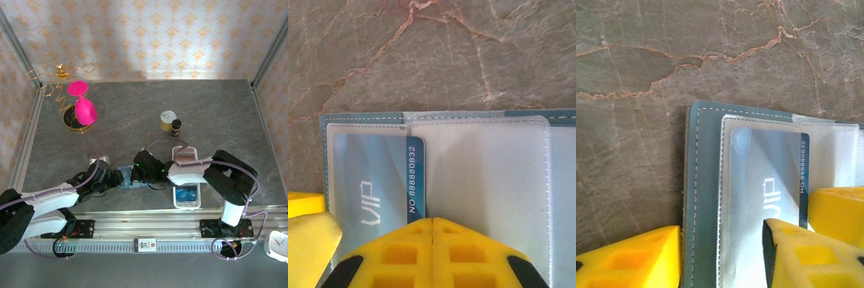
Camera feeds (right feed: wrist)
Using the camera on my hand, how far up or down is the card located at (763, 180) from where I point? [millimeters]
up by 11 mm
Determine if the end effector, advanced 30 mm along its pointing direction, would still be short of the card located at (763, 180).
no
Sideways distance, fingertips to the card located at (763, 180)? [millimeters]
right by 17 mm
